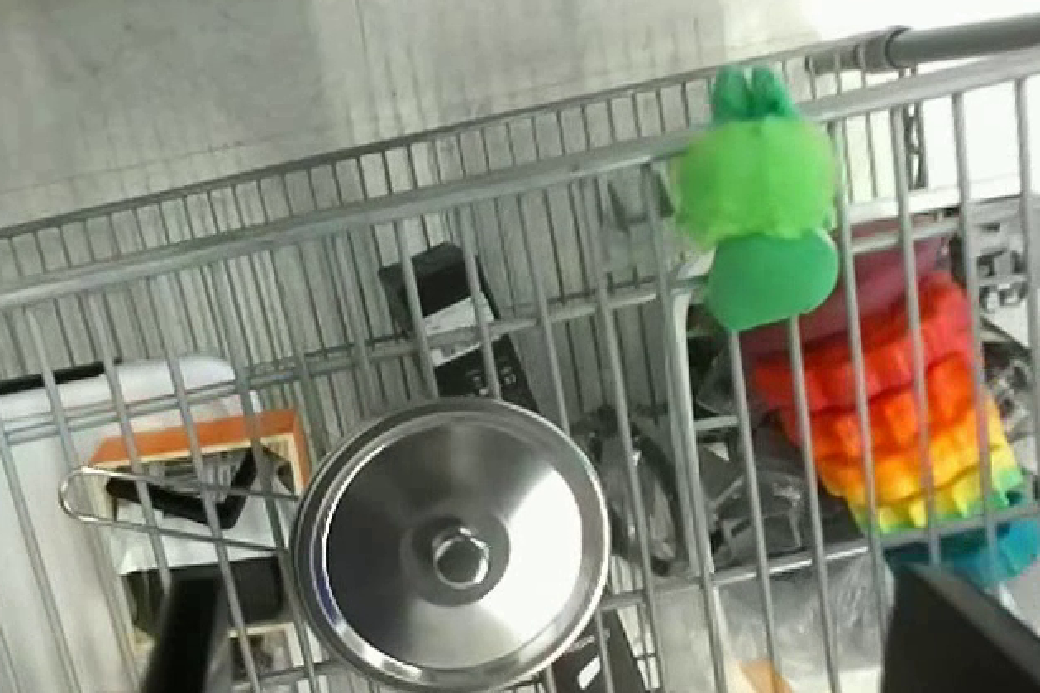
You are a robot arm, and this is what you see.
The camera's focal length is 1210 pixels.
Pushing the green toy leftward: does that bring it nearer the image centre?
yes
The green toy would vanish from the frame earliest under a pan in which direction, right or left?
left
